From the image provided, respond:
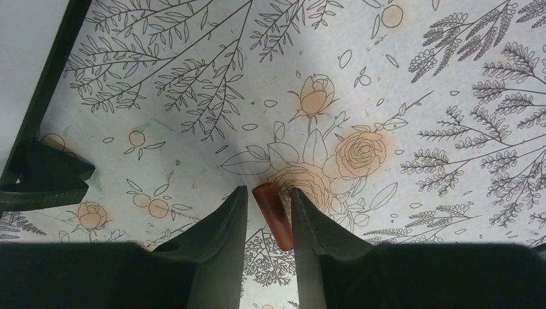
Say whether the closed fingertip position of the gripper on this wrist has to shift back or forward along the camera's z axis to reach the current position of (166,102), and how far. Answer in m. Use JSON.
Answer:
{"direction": "back", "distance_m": 0.019}

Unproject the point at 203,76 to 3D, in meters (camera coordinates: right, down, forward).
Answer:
(-0.033, -0.037, 0.126)

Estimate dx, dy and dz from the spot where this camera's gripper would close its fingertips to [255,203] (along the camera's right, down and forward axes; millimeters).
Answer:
(-8, 7, 6)

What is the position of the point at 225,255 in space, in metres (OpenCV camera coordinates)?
(-0.013, 0.026, 0.073)

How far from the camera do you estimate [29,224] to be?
0.157m

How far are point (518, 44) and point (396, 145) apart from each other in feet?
0.222

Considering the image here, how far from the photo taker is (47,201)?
119 mm

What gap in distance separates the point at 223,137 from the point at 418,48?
100mm

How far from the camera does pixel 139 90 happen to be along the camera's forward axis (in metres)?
0.128

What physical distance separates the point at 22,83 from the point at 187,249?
0.085 metres

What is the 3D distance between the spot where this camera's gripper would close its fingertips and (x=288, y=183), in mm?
11

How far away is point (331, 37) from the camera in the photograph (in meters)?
0.121

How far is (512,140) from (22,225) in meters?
0.274

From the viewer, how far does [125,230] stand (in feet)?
0.526

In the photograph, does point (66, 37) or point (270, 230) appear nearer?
point (66, 37)

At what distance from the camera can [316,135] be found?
0.457ft

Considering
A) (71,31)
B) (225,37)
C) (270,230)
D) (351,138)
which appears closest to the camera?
(71,31)

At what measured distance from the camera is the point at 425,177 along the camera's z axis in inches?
5.94

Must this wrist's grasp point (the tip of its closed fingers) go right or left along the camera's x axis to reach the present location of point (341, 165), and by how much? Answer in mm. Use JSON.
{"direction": "right", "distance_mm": 38}

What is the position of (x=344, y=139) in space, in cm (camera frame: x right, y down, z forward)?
(3.5, -0.9, 14.0)

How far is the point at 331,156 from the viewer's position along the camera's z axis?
144mm

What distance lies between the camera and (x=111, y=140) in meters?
0.138

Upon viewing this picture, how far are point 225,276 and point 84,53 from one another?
11.5cm

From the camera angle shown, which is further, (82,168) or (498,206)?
(498,206)

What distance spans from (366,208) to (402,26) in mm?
94

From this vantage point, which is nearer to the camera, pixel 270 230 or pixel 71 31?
pixel 71 31

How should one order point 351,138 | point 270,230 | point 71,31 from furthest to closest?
point 270,230 > point 351,138 > point 71,31
